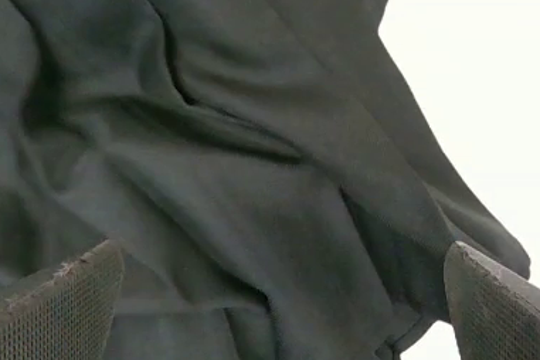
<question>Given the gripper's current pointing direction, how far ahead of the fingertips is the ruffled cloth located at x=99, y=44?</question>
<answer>Something like 12.3 centimeters.</answer>
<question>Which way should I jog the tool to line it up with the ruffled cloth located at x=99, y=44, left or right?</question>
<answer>left</answer>
